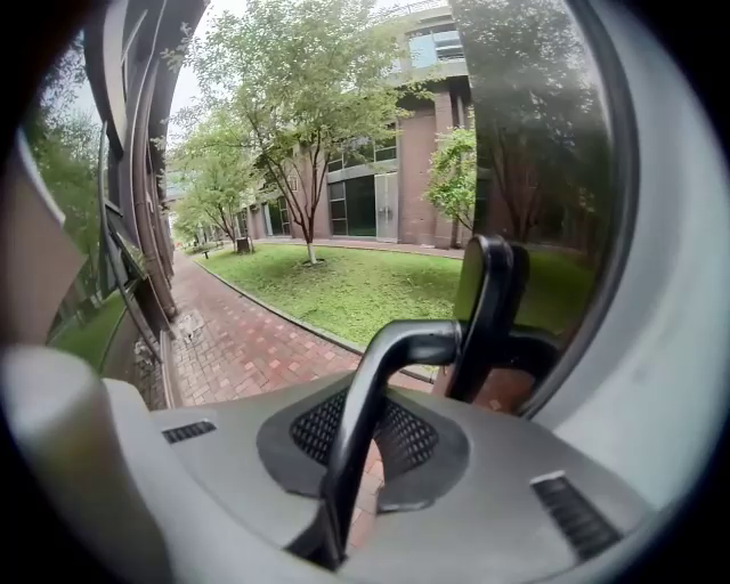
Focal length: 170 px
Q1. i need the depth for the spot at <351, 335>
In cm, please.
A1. approx. 176.4 centimeters

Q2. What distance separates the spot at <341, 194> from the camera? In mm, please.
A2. approx. 6837 millimeters

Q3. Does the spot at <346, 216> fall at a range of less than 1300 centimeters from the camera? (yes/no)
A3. yes

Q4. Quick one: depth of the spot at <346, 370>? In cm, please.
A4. approx. 139.2 centimeters

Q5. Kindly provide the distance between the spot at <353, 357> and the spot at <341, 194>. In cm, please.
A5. approx. 716.9 centimeters

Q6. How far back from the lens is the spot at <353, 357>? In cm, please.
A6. approx. 152.4 centimeters

